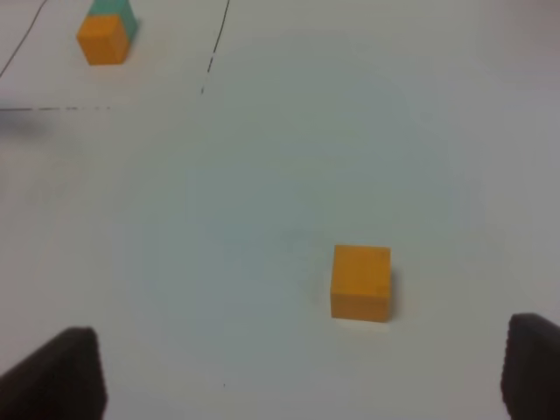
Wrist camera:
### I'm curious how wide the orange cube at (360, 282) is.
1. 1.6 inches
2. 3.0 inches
1.

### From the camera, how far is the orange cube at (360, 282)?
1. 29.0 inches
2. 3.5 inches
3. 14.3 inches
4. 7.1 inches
3.

